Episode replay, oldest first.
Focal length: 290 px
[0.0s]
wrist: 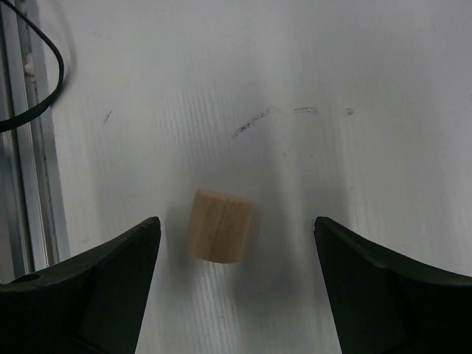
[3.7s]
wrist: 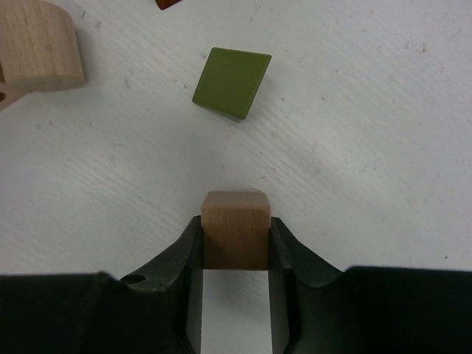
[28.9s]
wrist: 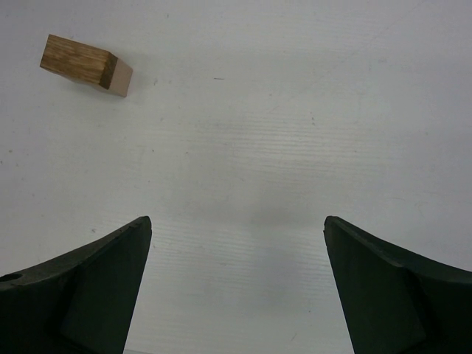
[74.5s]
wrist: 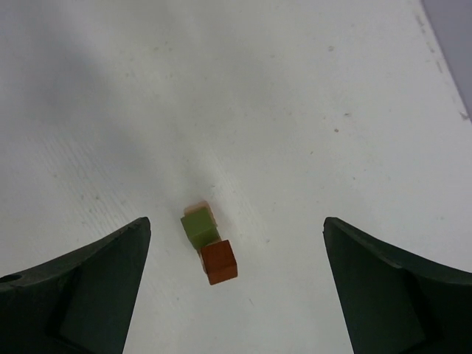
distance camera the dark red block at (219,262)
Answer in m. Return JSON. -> {"estimate_m": 0.267}
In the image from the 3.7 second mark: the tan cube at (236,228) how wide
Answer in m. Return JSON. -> {"estimate_m": 0.029}
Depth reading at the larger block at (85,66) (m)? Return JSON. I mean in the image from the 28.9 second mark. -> {"estimate_m": 0.239}
